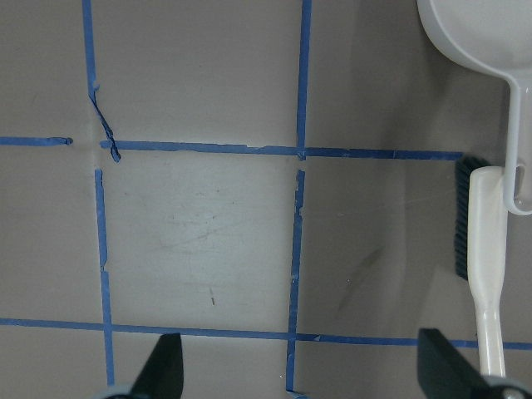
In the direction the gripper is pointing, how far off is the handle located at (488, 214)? 244 mm.
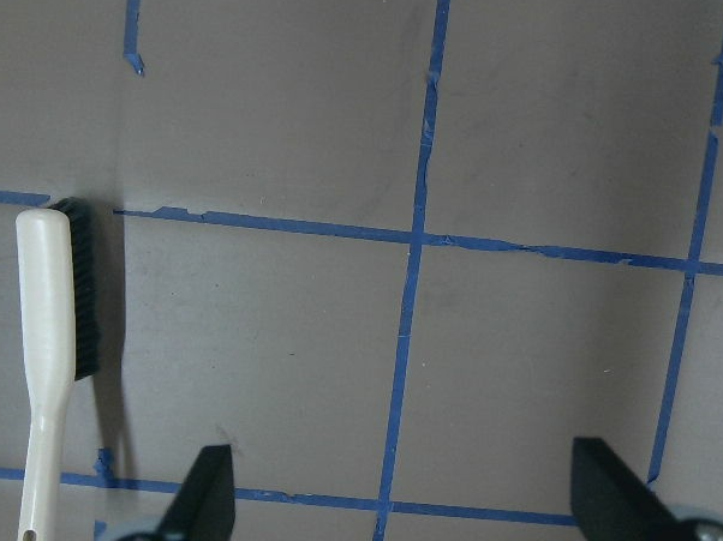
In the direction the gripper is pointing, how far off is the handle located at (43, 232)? 247 mm.
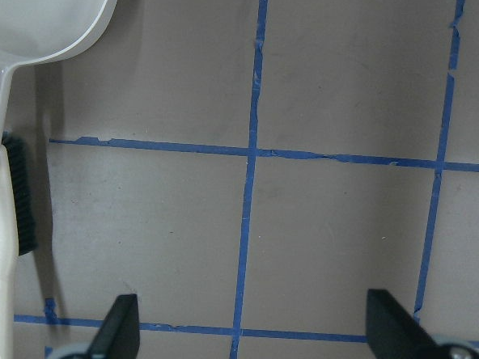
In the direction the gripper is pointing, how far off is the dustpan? 301 mm.
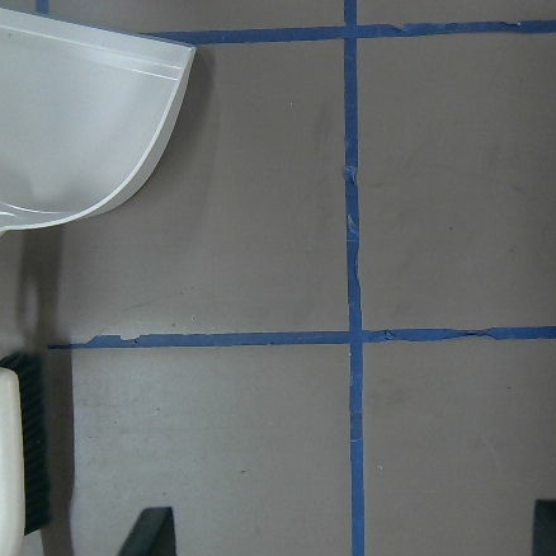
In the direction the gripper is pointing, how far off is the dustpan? 324 mm.
